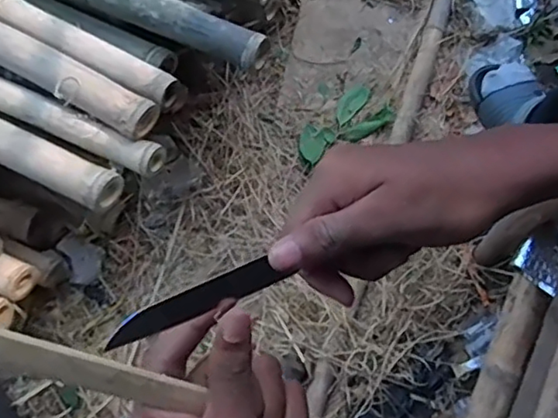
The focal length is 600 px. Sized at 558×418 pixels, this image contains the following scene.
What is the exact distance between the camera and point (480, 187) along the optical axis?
0.899ft

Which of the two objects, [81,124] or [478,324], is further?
[478,324]

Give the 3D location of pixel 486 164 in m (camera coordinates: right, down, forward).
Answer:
(0.101, -0.021, 0.282)

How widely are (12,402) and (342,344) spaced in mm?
708

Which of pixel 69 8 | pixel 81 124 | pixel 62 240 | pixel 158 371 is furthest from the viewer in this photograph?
pixel 62 240

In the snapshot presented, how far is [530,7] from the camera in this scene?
1.396m

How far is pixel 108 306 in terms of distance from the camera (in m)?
1.446

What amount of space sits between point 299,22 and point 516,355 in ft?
3.232

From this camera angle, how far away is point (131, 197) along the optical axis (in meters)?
1.476

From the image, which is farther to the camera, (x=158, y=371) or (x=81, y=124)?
(x=81, y=124)

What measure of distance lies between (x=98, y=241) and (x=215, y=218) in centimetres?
28.1

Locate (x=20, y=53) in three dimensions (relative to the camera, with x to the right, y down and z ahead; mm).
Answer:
(-452, -280, 1106)

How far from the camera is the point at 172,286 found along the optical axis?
1.439 m

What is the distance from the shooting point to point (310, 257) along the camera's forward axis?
0.899 feet

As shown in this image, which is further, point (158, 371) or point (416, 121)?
point (416, 121)

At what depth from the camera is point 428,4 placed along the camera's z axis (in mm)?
1460

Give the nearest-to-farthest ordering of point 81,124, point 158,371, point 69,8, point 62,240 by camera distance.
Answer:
point 158,371
point 81,124
point 69,8
point 62,240

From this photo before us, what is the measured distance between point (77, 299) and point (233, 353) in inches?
49.17

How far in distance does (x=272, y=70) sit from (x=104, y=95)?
52.4cm

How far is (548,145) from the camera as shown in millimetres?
286

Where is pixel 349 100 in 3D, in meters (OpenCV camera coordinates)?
(0.173, -0.268, 1.445)

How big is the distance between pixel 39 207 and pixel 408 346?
871 millimetres

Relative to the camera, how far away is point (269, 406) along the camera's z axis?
310mm
